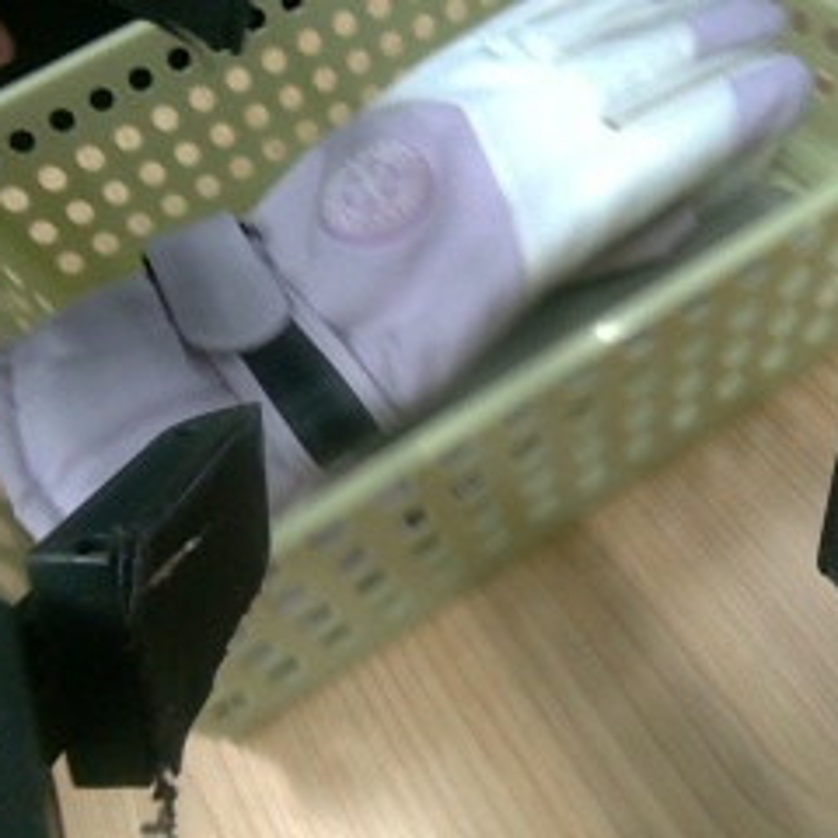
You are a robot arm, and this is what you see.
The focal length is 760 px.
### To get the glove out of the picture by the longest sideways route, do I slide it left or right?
Left.

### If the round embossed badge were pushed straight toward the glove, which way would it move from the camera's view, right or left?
Right.

